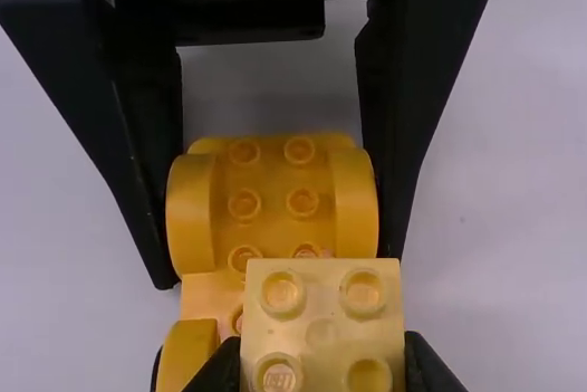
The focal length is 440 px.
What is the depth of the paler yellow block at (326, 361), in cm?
8.4
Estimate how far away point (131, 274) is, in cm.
13.6
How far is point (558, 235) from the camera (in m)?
0.15
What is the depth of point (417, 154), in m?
0.11
